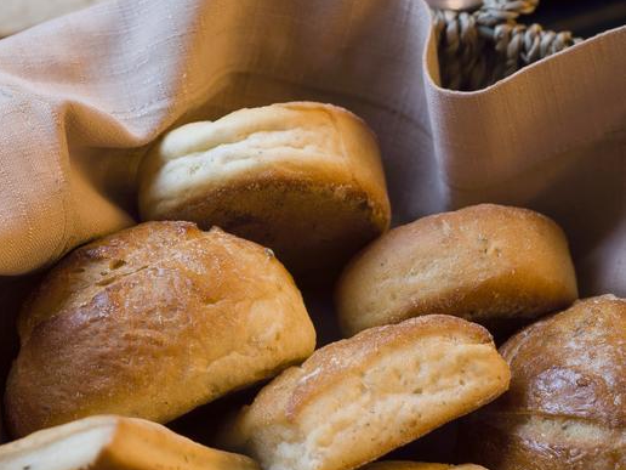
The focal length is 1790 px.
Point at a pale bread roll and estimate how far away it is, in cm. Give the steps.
Pixel: (154, 326)
Edge pixels: (13, 364), (295, 289)
Span in pixels = sqrt((295 - 13)**2 + (364 - 289)**2) = 292 px
Actual span ~ 7.9 cm
Distance = focal length * actual span / span in pixels = 1790 * 7.9 / 292 = 48.4 cm
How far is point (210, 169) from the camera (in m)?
0.506
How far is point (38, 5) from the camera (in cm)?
70.6
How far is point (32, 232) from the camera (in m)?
0.494
